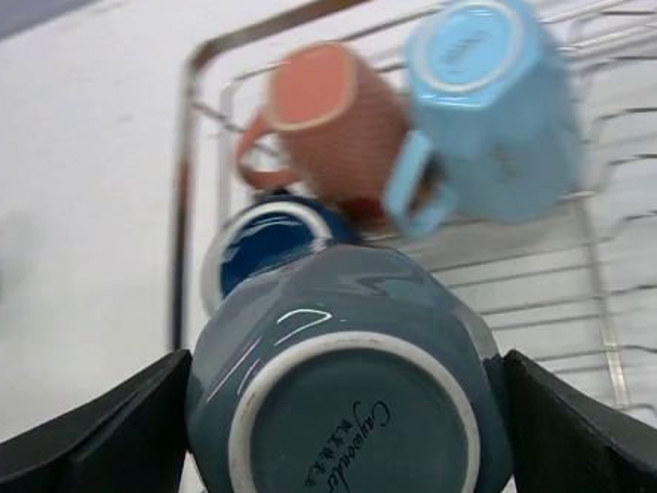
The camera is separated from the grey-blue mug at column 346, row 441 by 104 millimeters.
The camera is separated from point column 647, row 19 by 370 millimeters.
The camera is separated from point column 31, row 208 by 554 millimeters.
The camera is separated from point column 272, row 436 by 104 millimeters.
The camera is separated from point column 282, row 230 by 296 millimeters.
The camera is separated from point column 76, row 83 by 590 millimeters.
